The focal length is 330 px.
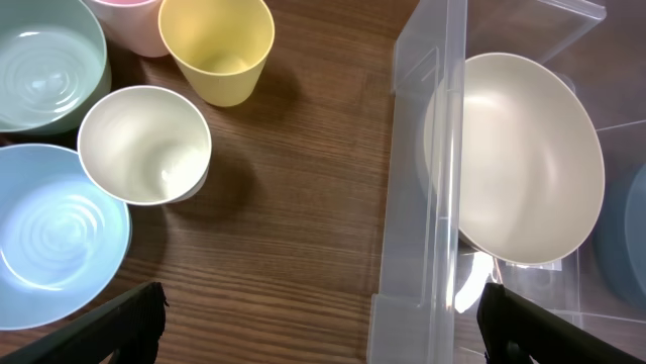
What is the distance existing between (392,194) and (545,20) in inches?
8.67

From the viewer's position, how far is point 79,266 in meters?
0.252

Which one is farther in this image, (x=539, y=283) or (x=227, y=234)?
(x=539, y=283)

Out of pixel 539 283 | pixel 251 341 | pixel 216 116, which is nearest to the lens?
pixel 251 341

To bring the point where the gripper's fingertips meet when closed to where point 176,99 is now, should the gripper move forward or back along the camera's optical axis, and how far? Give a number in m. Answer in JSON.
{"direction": "forward", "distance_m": 0.118}

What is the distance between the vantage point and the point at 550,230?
0.300 m

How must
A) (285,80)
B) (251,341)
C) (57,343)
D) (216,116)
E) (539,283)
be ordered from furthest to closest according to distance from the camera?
(539,283) > (285,80) > (216,116) > (251,341) > (57,343)

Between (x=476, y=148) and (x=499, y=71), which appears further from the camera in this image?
(x=476, y=148)

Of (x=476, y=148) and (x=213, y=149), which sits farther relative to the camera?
(x=476, y=148)

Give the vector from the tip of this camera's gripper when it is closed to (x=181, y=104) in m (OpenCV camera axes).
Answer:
(-0.094, -0.086, 0.123)

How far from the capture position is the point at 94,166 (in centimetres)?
20.0

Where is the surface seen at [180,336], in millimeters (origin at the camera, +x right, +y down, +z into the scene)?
(-116, 124, 263)

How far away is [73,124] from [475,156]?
14.20 inches

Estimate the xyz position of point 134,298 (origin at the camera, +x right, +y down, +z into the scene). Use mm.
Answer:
(-47, 29, 81)

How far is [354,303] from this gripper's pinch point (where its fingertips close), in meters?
0.221

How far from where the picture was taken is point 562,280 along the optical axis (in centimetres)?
35.8

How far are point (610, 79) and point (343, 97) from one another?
375mm

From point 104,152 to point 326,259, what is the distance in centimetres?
19.3

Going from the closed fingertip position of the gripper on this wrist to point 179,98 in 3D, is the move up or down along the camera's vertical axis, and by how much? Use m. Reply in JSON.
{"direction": "up", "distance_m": 0.088}

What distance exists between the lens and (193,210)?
28.1 cm

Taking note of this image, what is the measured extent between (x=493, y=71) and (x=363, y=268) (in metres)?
0.226

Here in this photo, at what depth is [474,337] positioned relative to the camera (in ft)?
1.058

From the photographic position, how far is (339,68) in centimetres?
33.7

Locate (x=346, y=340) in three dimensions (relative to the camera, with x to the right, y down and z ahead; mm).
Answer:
(21, 141, 294)

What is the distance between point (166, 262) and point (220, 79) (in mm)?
155

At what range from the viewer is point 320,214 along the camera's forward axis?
0.307 m

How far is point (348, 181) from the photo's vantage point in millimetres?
319
